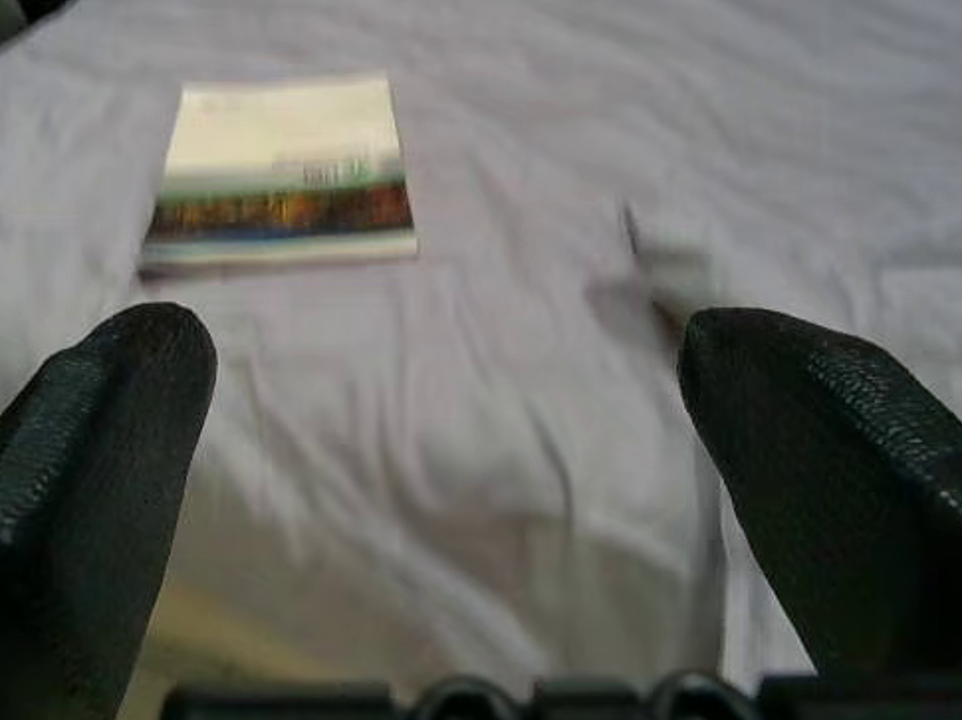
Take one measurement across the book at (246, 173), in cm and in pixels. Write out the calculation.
Actual size ~ 19.8 cm
Edges: (162, 178), (402, 164)
Size in the image = sqrt((402 - 162)**2 + (178 - 164)**2) = 240 px
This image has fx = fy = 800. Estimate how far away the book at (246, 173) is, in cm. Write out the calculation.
Depth = focal length * actual size / size in the image = 800 * 19.8 / 240 = 66.0 cm
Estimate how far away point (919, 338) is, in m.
0.429
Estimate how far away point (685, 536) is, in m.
0.412
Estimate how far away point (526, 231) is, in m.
0.573
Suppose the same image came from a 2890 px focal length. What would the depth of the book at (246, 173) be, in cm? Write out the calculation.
Depth = focal length * actual size / size in the image = 2890 * 19.8 / 240 = 238.4 cm
